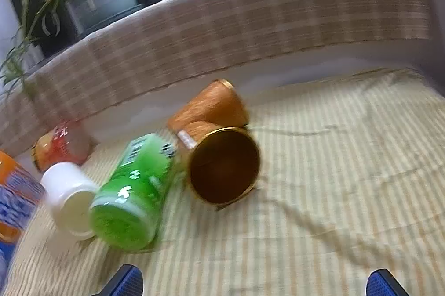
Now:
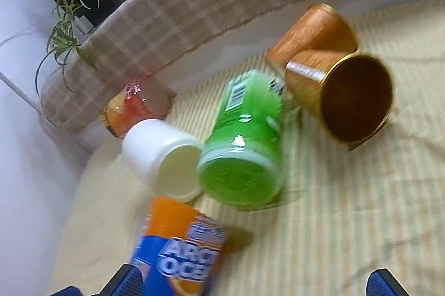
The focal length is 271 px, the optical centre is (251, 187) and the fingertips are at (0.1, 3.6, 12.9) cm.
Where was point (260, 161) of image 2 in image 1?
[137, 213]
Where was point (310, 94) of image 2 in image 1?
[186, 160]
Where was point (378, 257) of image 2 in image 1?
out of view
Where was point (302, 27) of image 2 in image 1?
[201, 99]
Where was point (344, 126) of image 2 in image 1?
[209, 190]
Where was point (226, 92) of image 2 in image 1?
[127, 149]
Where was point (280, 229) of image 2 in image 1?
[150, 270]
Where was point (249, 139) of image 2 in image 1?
[132, 192]
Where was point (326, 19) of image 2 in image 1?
[223, 93]
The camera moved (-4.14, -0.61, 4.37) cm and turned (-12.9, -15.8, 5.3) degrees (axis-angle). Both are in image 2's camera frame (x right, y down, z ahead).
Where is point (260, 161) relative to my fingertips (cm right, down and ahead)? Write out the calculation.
In image 1: (137, 213)
Lens distortion: too large to triangulate
Estimated depth ≈ 18.3 cm
Right of the camera = (x - centre x) * depth / focal length = (260 - 251) * 18.3 / 271 = 0.6 cm
Down from the camera = (y - centre y) * depth / focal length = (161 - 187) * 18.3 / 271 = -1.8 cm
Offset = (right, down, depth) - fingertips = (0.6, -1.8, 18.3) - (0.1, 3.6, 12.9) = (0.5, -5.4, 5.4) cm
Between the fingers? no
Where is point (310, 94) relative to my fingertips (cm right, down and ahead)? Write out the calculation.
In image 1: (186, 160)
Lens distortion: too large to triangulate
Estimated depth ≈ 18.4 cm
Right of the camera ≈ 4.2 cm
Down from the camera ≈ -6.7 cm
Offset = (right, down, depth) - fingertips = (4.2, -6.7, 18.4) - (0.1, 3.6, 12.9) = (4.1, -10.3, 5.5) cm
Between the fingers? no
